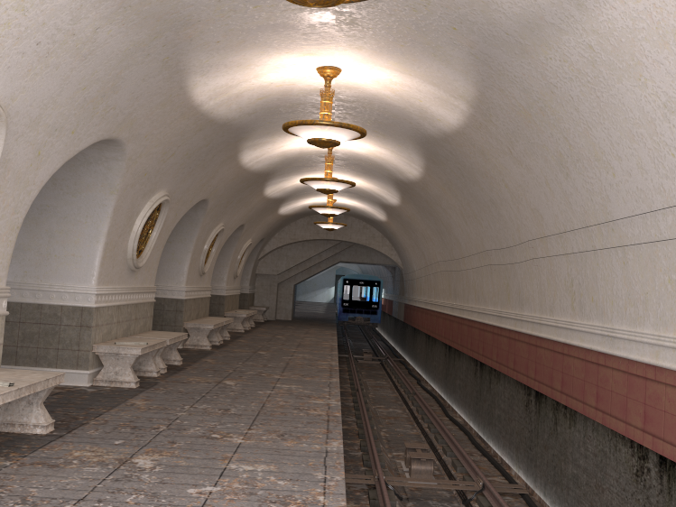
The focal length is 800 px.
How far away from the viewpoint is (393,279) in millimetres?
35242

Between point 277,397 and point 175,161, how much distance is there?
3567mm

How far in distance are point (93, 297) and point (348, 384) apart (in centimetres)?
1111

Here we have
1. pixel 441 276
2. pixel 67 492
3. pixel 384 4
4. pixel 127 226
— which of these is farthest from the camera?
pixel 441 276

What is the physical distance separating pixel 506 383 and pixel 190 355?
576 centimetres

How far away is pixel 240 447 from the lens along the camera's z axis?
22.9 feet

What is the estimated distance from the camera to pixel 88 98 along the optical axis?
287 inches

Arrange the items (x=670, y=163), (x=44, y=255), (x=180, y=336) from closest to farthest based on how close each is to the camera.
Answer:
1. (x=670, y=163)
2. (x=44, y=255)
3. (x=180, y=336)

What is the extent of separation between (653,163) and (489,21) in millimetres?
1779

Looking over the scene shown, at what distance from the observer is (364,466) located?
36.5ft

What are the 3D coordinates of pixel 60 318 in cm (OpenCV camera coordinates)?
(-343, 81, 1002)

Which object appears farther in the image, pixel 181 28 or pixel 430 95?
pixel 430 95

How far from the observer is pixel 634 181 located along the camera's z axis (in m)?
6.33

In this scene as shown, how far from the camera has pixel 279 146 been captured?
559 inches

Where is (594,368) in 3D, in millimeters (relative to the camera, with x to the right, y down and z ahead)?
(2545, 1142, 7921)

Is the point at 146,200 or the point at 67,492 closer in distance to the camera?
the point at 67,492

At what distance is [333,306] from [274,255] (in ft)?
89.1

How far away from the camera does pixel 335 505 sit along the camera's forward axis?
5303mm

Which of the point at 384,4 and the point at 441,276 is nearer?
the point at 384,4

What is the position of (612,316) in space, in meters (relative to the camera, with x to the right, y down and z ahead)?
(2.57, 0.59, 7.44)

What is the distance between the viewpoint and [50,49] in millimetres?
6035

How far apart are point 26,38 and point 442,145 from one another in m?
6.75

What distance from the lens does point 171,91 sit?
8.66m
